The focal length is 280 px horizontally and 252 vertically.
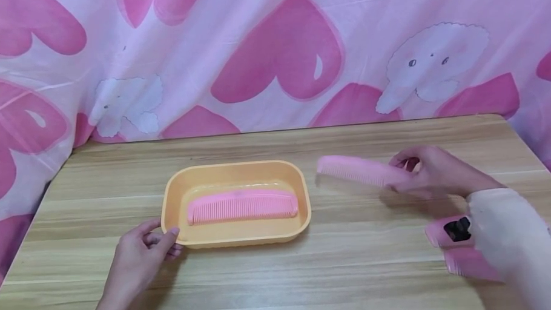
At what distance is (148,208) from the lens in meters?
0.508

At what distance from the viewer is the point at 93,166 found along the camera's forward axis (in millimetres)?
575

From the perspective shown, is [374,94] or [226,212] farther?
[374,94]

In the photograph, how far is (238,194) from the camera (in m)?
0.511

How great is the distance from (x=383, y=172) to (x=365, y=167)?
31mm

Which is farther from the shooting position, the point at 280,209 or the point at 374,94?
the point at 374,94

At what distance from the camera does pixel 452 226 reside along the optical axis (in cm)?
44.1

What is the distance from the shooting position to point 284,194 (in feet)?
1.690

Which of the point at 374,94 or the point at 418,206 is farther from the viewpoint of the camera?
the point at 374,94

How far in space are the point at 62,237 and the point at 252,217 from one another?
347mm

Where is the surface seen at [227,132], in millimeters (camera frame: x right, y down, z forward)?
(-110, -57, 640)

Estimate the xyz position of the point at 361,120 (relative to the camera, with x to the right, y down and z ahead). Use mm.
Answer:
(191, -85, 653)

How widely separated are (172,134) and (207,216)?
0.246 metres

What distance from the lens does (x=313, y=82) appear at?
22.26 inches

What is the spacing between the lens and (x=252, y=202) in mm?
500

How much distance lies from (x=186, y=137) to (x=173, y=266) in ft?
1.031

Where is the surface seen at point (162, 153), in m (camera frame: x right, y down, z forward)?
(-0.253, -0.004, 0.611)

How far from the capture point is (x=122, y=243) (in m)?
0.362

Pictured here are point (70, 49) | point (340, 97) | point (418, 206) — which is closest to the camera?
point (70, 49)

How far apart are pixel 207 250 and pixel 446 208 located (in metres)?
0.432

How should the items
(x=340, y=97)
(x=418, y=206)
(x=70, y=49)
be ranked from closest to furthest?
(x=70, y=49) < (x=418, y=206) < (x=340, y=97)

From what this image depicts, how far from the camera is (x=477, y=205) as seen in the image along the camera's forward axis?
387 millimetres

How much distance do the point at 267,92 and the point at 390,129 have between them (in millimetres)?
285
